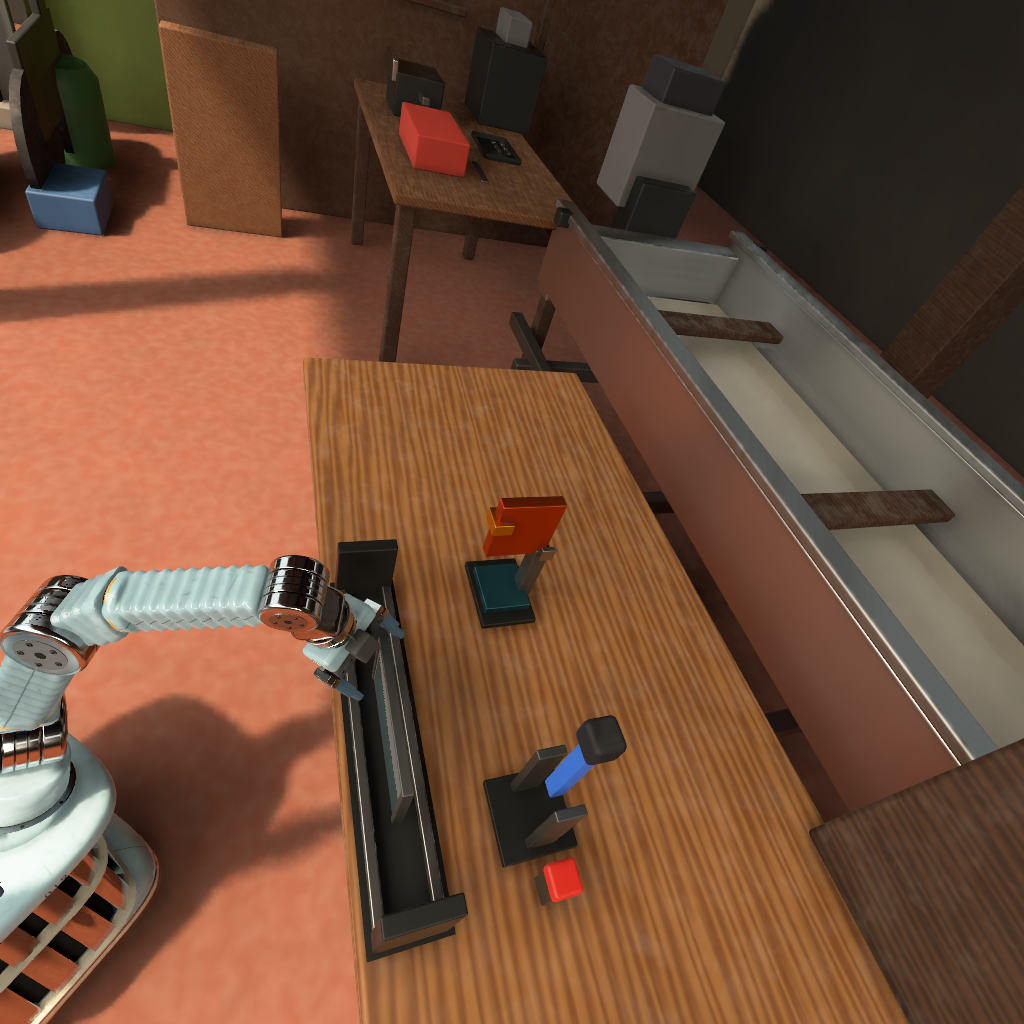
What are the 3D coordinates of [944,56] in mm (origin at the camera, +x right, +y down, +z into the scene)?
(3172, -3341, 4227)

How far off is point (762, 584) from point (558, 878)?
950mm

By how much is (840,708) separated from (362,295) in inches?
118.16

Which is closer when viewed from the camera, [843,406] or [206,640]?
[206,640]

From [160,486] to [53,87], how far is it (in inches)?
101.27

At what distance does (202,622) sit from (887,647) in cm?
122.3

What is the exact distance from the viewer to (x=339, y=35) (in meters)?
3.104

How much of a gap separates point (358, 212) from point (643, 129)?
6.030 ft

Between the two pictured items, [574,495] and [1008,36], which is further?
[1008,36]

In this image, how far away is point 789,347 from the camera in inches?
97.70

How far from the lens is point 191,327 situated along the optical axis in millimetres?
2664

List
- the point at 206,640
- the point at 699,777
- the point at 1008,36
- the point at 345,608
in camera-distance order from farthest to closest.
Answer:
the point at 1008,36 → the point at 206,640 → the point at 699,777 → the point at 345,608

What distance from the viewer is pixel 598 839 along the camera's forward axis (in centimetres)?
89.1

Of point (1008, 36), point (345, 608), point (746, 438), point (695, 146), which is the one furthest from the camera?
point (1008, 36)

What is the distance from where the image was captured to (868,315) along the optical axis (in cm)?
484.0

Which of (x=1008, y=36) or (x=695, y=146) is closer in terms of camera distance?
(x=695, y=146)

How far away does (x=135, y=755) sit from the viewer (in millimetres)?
1481

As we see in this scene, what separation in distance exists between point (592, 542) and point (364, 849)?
761 millimetres

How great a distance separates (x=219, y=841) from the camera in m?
1.408

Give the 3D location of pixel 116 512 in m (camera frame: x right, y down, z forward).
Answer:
(-1.324, 0.002, 1.930)

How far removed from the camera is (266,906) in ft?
4.425

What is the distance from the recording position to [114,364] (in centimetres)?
238.0

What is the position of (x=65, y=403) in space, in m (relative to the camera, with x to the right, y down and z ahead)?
(-1.688, -0.410, 2.179)
